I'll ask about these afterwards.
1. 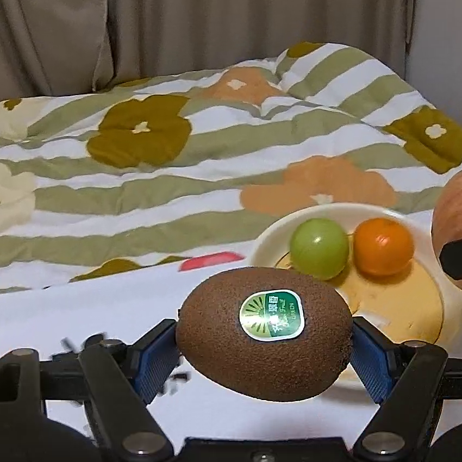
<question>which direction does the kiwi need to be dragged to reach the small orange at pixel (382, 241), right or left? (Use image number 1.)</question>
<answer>Right.</answer>
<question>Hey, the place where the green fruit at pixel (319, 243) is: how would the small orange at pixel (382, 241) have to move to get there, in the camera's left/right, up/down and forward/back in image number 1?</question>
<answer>5.8 centimetres to the left / 0.2 centimetres down / 0.4 centimetres back.</answer>
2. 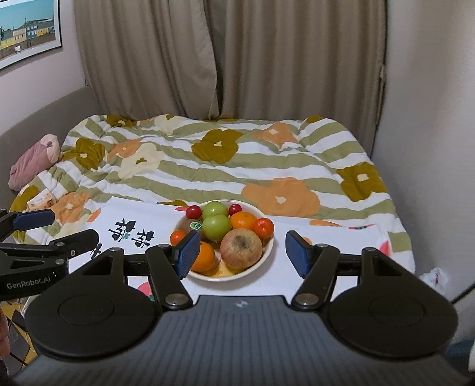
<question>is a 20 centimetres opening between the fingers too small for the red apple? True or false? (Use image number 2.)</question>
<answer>False.</answer>
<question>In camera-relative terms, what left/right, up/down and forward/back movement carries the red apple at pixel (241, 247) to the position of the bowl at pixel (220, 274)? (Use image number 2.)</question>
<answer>3.8 centimetres to the left / 5.9 centimetres down / 2.2 centimetres forward.</answer>
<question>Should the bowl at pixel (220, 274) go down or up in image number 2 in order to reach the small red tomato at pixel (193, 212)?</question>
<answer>Up.</answer>
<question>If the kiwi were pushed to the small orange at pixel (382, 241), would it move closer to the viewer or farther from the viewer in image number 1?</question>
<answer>Farther.</answer>
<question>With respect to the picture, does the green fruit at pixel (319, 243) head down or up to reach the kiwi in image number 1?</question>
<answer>Down.</answer>
